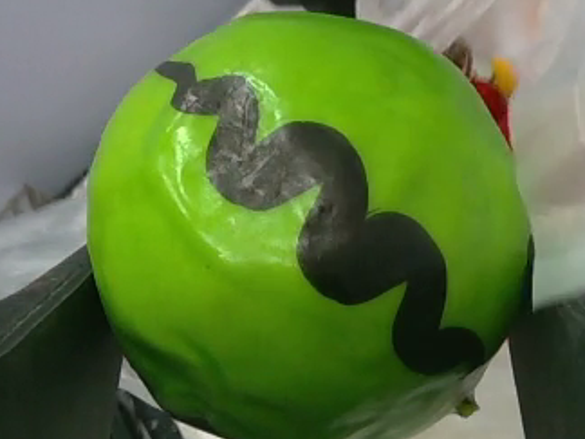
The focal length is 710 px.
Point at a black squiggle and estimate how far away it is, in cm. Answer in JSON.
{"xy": [356, 253], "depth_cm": 9.9}
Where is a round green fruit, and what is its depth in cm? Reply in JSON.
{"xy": [313, 237], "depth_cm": 9.8}
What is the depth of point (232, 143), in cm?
10.4
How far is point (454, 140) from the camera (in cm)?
11.1
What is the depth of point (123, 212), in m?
0.107
